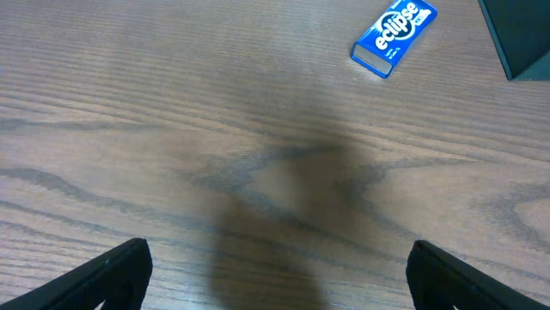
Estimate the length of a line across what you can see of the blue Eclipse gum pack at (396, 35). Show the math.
Physical size ≈ 3.4 cm
Edge pixels: (378, 20), (409, 46)
Size in pixels = √((409 − 378)² + (46 − 20)²) = 40 px
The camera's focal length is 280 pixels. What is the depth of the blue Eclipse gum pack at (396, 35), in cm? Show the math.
Distance = focal length × physical size / size in pixels = 280 × 3.4 / 40 = 23.8 cm
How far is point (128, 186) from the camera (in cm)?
20.7
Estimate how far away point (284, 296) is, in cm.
18.0
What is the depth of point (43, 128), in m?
0.224
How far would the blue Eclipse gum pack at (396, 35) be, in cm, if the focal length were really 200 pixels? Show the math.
Distance = focal length × physical size / size in pixels = 200 × 3.4 / 40 = 17.0 cm
